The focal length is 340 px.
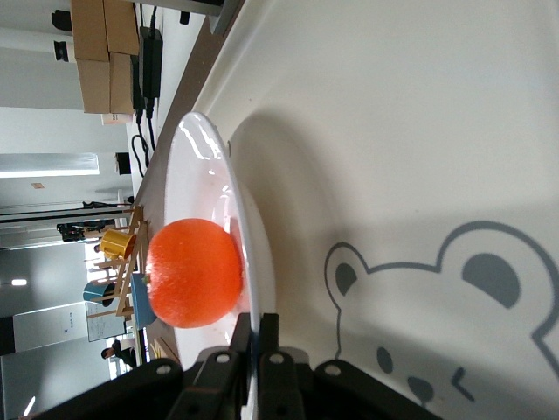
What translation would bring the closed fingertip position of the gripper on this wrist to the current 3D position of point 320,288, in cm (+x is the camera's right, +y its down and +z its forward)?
(3.2, -1.8, 2.0)

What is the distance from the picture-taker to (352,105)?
14.9 centimetres

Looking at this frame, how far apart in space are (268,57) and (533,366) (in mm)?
200

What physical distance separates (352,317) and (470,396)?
2.34 inches

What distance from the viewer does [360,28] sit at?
0.461 ft

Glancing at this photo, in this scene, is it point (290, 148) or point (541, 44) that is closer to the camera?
point (541, 44)

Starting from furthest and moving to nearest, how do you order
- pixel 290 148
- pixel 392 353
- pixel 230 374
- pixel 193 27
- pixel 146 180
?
pixel 146 180 → pixel 193 27 → pixel 290 148 → pixel 392 353 → pixel 230 374

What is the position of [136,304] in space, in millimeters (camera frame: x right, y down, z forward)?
(-326, 210, 755)

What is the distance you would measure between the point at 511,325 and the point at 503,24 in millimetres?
84

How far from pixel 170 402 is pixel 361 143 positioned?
121mm

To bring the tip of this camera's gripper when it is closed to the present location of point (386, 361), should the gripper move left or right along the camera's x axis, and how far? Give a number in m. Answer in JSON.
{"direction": "right", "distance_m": 0.055}

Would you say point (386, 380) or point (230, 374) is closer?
point (230, 374)

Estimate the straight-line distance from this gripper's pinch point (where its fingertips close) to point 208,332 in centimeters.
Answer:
13.1

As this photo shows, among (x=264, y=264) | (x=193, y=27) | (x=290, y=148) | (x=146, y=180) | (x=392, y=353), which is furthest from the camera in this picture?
(x=146, y=180)

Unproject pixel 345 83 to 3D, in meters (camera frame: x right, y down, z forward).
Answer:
(0.029, -0.057, 0.152)

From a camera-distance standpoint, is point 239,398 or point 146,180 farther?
point 146,180

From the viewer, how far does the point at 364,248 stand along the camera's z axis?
15.0 cm

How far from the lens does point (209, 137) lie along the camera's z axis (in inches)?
8.43

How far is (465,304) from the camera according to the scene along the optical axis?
0.357ft

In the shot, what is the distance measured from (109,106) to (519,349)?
1.08m

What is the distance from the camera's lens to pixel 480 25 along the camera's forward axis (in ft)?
0.32

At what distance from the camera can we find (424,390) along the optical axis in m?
0.13

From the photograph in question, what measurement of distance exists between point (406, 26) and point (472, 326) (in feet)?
0.34

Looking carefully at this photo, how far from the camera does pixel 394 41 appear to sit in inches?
4.94

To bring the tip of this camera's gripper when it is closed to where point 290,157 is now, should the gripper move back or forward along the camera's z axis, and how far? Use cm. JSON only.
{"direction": "forward", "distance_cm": 3.6}

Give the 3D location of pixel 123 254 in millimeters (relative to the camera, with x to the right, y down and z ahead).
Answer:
(-420, 113, 892)

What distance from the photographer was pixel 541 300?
89 mm
